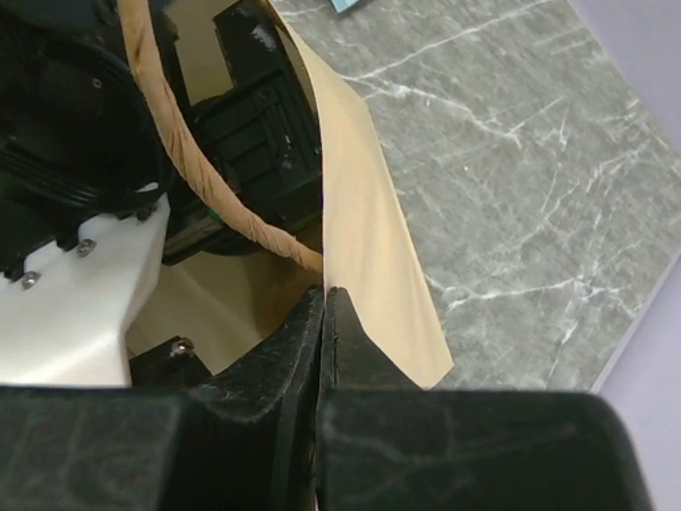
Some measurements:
At what distance from the camera does the surface at 536,57 appear?
58.1 centimetres.
How distant is the surface at 428,260 from the surface at 499,365?
12.7 centimetres.
Tell me the distance from the viewpoint to the surface at 499,365.
51.6 centimetres.
how far between the surface at 498,12 and the surface at 536,57
6.7 centimetres.
